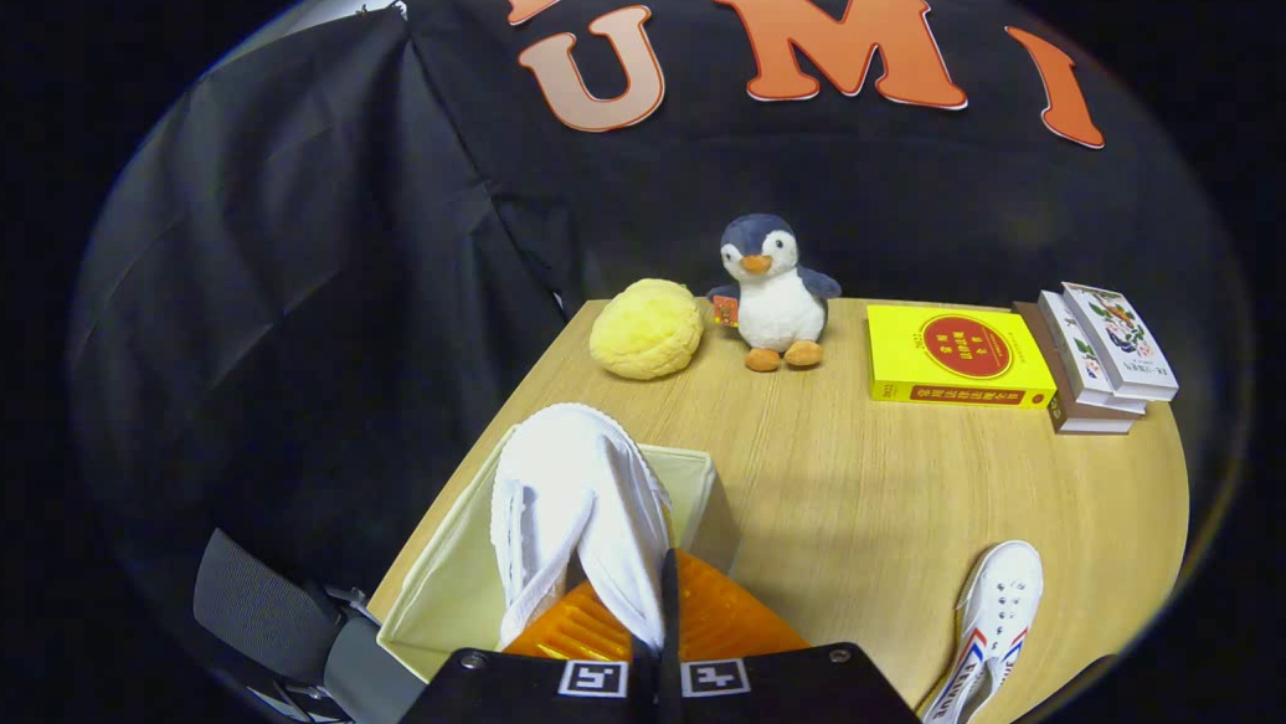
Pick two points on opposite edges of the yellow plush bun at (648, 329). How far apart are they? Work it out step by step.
True size ≈ 14.0 cm
Edges: (599, 313), (696, 345)
Size in pixels = √((696 - 599)² + (345 - 313)²) = 102 px
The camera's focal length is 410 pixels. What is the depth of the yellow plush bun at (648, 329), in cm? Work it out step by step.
Distance from the camera = focal length · true size / size in pixels = 410 · 14.0 / 102 = 56.3 cm
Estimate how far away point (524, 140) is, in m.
0.72
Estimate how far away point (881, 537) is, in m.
0.32
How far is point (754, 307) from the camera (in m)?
0.50
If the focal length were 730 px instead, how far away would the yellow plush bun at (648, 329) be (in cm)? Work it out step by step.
Distance from the camera = focal length · true size / size in pixels = 730 · 14.0 / 102 = 100.2 cm
